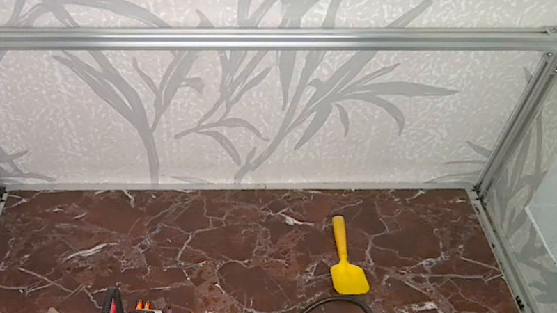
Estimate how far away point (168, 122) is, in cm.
114.3
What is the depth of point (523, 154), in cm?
113.9
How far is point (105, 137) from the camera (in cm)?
117.2
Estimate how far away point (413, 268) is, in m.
1.094
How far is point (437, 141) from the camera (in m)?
1.192
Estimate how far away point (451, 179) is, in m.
1.282
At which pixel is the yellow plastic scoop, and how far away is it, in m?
(347, 278), 1.061 m
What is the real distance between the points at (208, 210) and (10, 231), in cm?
45.3
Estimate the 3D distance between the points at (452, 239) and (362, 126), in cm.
32.4
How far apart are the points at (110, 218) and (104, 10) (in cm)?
45.1
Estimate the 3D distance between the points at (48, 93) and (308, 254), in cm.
64.9
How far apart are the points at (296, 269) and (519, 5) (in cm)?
64.8
